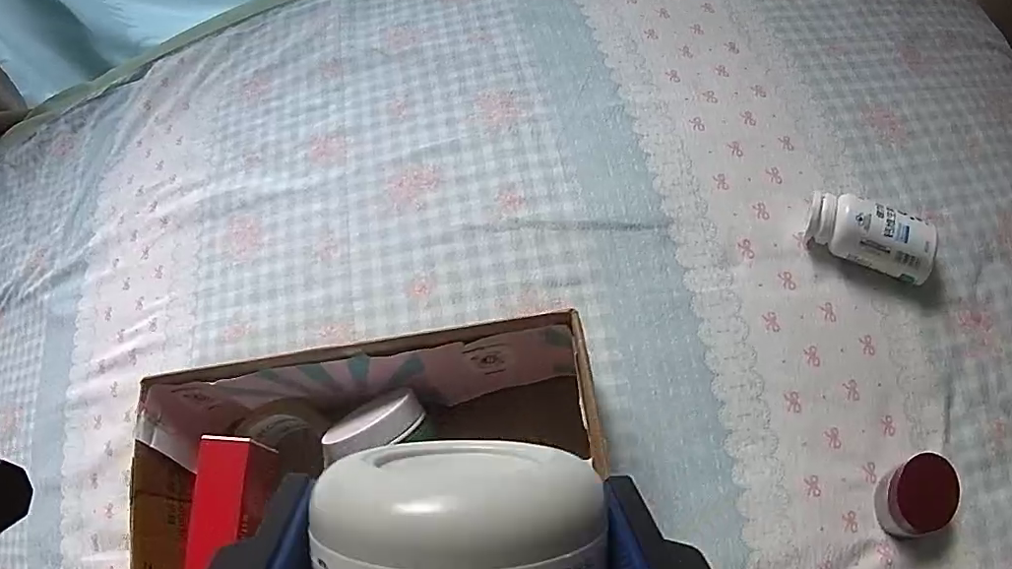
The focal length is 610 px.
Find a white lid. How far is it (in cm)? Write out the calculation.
Pixel: (377, 423)
Edge pixels: (322, 448), (422, 407)
Apparent span = sqrt((422 - 322)^2 + (448 - 407)^2) = 108 px
Actual span ≈ 6.9 cm
Depth = focal length * actual span / apparent span = 610 * 6.9 / 108 = 39.0 cm
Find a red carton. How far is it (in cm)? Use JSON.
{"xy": [220, 502], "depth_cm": 36.7}
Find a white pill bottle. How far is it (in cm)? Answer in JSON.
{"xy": [872, 238], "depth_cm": 35.3}
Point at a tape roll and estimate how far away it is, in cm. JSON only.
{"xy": [282, 428], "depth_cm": 45.1}
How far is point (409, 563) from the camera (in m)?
0.084
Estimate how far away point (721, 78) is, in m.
0.471
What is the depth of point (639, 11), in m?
0.523
